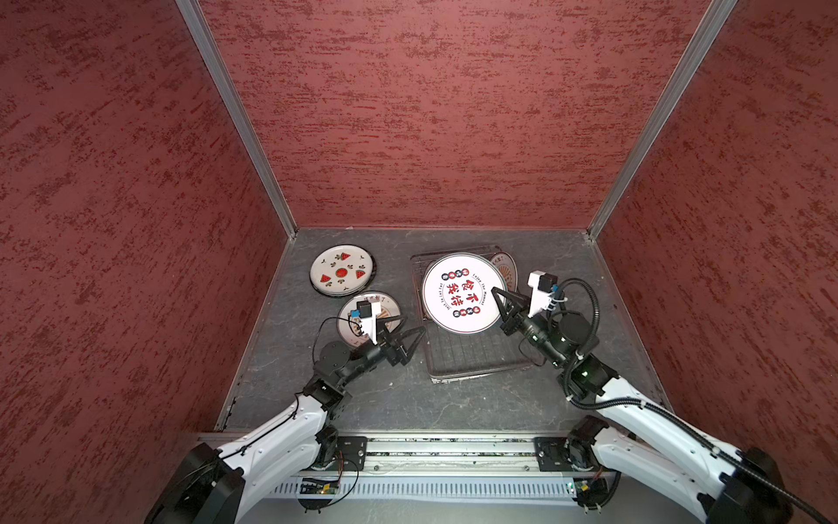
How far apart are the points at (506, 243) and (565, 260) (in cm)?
22.4
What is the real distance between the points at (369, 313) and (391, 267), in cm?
46.0
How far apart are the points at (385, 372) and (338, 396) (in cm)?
26.4
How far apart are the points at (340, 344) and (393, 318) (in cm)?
17.4
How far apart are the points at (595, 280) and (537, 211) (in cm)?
32.9
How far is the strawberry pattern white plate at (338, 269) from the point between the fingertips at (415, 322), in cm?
45.6
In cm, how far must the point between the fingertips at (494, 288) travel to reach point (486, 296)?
2.6
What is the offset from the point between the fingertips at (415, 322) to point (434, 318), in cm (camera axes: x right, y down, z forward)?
4.5, -0.5, 2.3
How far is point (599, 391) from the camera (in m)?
0.55
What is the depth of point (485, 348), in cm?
92.2
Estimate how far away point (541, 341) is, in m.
0.63
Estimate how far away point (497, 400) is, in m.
0.84
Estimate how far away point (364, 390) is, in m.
0.86
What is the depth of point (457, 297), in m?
0.75
